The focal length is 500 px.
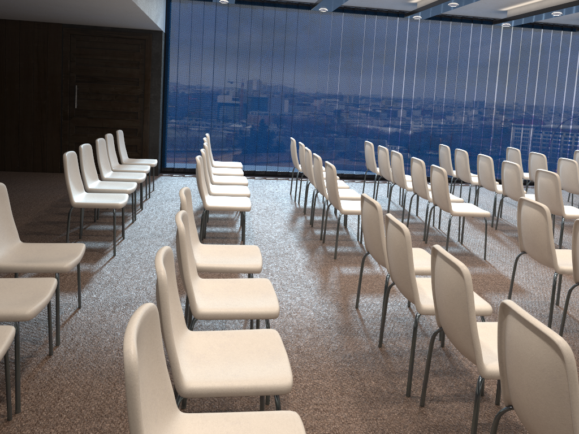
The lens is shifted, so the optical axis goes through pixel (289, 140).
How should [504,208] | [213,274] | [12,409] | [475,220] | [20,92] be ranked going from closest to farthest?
[12,409] → [213,274] → [475,220] → [504,208] → [20,92]

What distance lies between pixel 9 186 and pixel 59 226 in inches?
92.8

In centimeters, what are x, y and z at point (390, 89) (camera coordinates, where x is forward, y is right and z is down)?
(917, 187, -94)

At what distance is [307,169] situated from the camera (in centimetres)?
602

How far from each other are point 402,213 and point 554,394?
468 centimetres

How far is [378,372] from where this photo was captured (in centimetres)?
283

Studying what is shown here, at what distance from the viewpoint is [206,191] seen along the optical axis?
16.3 ft

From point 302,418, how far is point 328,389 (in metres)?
0.29

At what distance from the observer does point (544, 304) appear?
155 inches

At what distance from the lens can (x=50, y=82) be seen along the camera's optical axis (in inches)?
319

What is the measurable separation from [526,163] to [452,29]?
303 cm

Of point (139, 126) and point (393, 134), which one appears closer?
point (139, 126)

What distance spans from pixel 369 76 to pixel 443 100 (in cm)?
151

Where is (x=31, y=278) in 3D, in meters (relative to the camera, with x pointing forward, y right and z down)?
(2.69, -1.40, 0.75)

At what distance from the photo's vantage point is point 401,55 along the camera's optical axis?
911 centimetres

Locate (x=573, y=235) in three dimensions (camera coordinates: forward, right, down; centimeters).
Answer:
(313, 180, 60)

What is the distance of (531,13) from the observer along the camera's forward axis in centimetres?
752

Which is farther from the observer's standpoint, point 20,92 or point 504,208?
point 20,92

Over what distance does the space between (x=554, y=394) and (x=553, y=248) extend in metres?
2.15

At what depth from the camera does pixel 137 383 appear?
4.05 feet

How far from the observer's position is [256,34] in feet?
28.6

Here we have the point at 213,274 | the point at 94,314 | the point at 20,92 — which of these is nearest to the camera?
the point at 94,314
